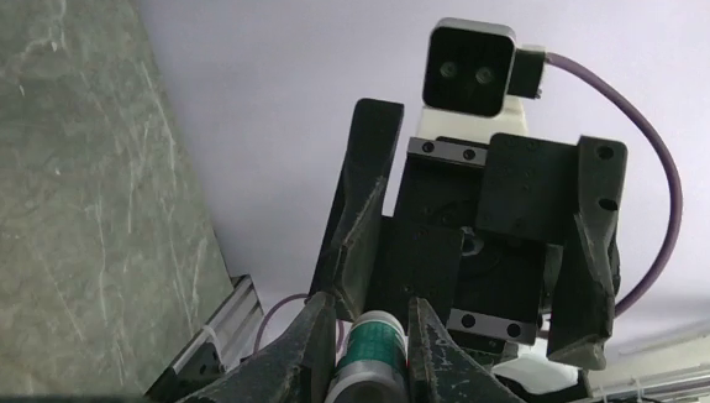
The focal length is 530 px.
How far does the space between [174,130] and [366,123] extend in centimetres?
52.2

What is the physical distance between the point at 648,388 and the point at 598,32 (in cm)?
53.0

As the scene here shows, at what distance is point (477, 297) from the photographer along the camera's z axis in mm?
236

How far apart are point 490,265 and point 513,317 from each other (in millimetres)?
26

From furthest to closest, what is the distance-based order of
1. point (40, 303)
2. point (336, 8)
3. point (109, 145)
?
point (336, 8)
point (109, 145)
point (40, 303)

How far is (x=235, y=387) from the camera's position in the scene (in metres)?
0.083

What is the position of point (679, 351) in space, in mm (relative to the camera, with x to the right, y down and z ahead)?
(562, 258, 857)

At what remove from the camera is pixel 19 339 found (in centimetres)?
38.1

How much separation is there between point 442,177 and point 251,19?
555 millimetres

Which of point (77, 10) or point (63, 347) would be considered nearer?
point (63, 347)

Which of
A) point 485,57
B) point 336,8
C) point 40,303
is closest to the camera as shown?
point 485,57

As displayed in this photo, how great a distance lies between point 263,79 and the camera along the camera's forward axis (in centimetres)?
75.3

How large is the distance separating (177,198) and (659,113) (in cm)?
67.1

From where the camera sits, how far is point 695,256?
31.86 inches

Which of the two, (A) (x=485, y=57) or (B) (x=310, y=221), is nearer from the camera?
(A) (x=485, y=57)

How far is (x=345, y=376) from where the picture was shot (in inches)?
4.24

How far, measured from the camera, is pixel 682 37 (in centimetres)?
71.7

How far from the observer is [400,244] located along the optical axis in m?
0.236

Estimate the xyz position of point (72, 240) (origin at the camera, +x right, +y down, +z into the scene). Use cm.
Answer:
(-23.5, 3.3, 46.2)

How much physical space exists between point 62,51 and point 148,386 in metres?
0.319

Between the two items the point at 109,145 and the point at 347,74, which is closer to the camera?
the point at 109,145

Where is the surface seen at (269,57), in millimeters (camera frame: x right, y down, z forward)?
(-112, -192, 746)

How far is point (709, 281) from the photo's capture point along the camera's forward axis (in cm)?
82.2
